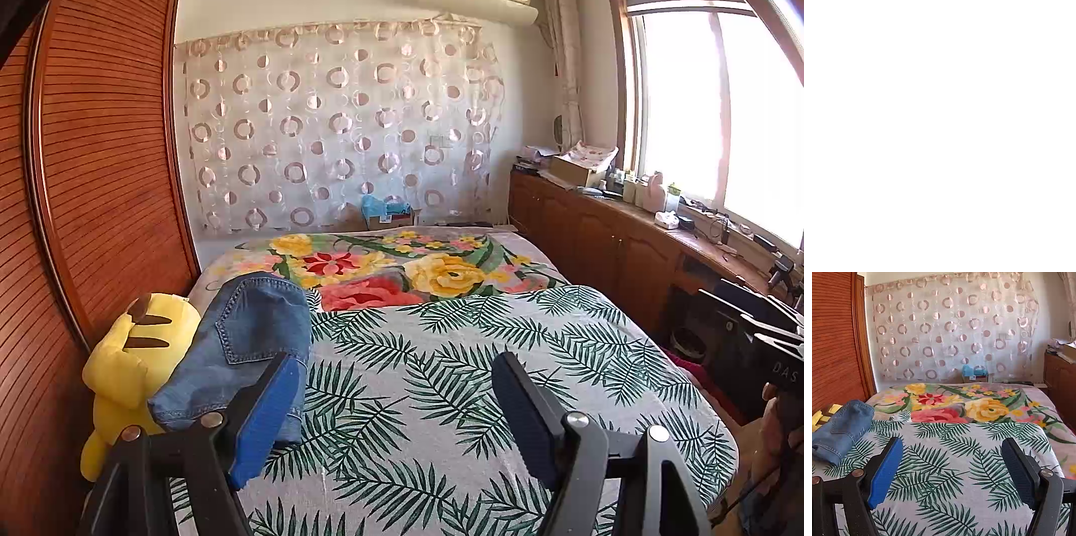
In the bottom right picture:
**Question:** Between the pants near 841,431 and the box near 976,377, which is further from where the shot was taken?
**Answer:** the box

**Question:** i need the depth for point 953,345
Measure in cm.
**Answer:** around 195.4 cm

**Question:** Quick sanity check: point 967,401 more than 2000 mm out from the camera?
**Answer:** no

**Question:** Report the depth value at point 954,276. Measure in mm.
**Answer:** around 1546 mm

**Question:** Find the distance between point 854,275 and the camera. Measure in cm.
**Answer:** around 93.9 cm

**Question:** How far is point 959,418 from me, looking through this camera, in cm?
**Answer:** around 101.3 cm

